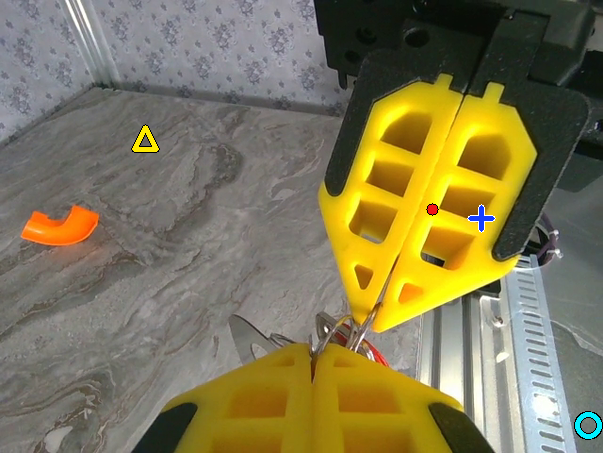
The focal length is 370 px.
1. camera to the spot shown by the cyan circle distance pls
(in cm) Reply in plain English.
From the lens, the spot shown by the cyan circle is about 31.4 cm away.
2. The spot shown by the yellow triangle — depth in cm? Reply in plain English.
The depth of the spot shown by the yellow triangle is 63.9 cm.
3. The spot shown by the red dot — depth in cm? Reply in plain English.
The distance between the lens and the spot shown by the red dot is 9.0 cm.
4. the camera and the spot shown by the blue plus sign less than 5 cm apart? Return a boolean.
false
